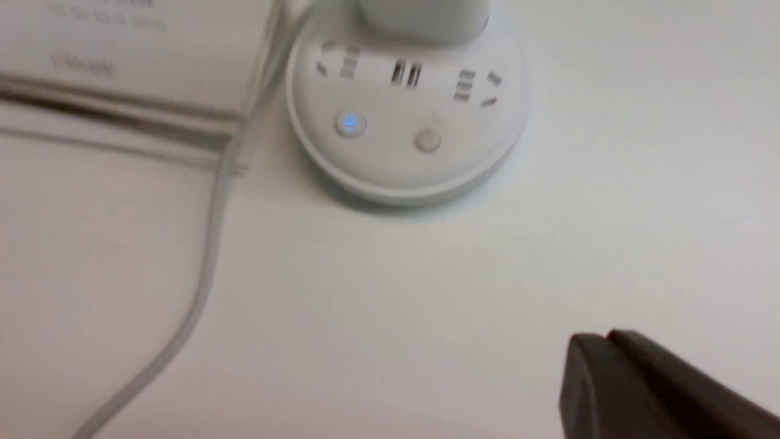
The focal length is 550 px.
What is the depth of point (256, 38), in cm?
30.1
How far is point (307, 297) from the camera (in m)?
0.309
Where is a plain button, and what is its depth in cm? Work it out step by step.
Position in the image: (350, 121)
Endpoints: (336, 124), (366, 124)
Size in the image = 366 - 336 = 30 px
Actual size ≈ 1.6 cm
Distance from the camera = focal length · actual size / size in the image = 550 · 1.6 / 30 = 29.3 cm
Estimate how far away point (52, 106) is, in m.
0.342
